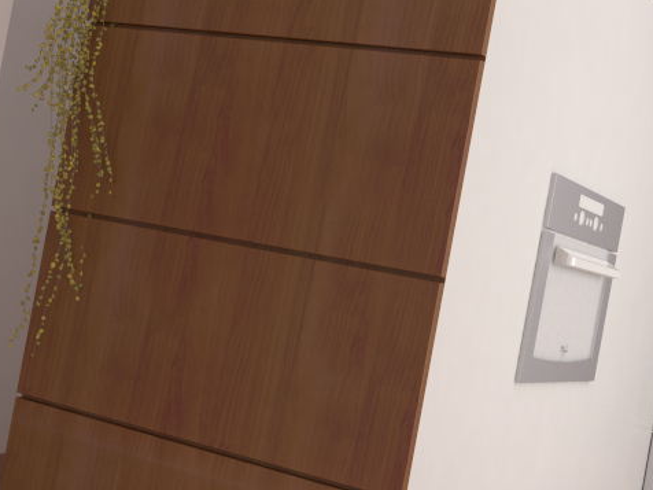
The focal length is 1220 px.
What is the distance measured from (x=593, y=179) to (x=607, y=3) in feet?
1.35

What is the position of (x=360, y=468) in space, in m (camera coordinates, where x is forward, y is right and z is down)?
(2.19, 0.06, 0.40)

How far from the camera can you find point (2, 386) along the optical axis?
5.26m

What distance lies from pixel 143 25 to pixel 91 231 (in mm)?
438

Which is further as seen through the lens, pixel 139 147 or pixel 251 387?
pixel 139 147

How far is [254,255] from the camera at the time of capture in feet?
7.64

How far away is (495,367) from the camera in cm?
248

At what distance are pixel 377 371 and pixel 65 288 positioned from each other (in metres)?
0.73

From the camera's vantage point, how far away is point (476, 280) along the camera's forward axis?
2306mm

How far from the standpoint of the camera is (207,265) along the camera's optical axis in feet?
7.79

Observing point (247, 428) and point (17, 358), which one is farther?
point (17, 358)

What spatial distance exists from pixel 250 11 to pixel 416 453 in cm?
91

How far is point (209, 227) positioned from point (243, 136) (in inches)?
7.5

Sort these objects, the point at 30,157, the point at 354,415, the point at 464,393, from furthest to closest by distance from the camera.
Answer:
the point at 30,157, the point at 464,393, the point at 354,415

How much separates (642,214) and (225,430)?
1554 mm

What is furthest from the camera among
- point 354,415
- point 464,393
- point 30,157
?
point 30,157

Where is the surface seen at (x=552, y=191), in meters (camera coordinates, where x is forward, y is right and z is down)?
(2.60, 0.48, -0.11)

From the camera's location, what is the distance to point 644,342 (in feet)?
11.9

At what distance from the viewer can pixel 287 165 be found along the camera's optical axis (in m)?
2.31

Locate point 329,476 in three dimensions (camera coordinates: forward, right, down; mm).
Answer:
(2212, 6, 421)

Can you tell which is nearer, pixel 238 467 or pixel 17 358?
pixel 238 467

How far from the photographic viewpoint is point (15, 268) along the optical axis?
205 inches

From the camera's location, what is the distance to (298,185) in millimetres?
2298
